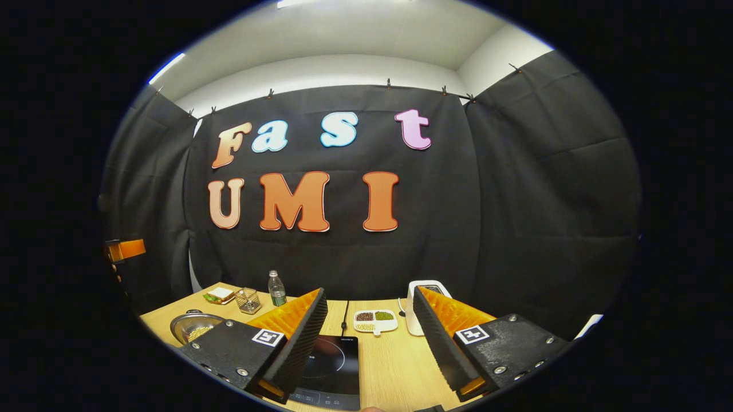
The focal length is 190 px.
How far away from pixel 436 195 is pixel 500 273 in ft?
1.818

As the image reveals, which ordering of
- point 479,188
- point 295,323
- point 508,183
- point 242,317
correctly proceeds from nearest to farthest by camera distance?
point 295,323
point 242,317
point 508,183
point 479,188

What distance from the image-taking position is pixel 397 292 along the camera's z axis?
2.611ft

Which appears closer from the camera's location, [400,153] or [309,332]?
[309,332]

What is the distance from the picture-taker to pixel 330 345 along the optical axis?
35.3 centimetres

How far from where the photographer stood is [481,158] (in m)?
0.828

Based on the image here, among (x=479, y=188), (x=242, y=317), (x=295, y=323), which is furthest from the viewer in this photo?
(x=479, y=188)

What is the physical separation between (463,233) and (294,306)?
89.6 cm

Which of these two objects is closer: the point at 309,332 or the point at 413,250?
the point at 309,332

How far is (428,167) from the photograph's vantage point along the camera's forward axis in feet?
2.723

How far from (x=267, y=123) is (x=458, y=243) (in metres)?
1.246

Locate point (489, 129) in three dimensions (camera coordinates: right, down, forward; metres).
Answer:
(0.672, -0.508, 0.738)

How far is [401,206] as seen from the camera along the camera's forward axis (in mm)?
813

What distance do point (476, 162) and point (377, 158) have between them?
0.563 m

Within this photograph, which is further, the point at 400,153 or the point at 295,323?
the point at 400,153

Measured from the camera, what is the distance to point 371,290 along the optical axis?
78.8 cm

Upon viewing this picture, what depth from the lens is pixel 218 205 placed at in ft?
2.372

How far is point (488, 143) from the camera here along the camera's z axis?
765 mm

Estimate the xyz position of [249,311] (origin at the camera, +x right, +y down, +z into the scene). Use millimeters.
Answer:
(-463, 450, 488)

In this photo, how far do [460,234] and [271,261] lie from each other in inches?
37.15

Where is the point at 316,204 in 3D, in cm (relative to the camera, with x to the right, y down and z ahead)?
(-22.6, -2.9, 79.0)

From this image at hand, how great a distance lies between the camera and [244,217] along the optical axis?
76.0 centimetres

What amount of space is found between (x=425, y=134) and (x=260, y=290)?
1.273 meters
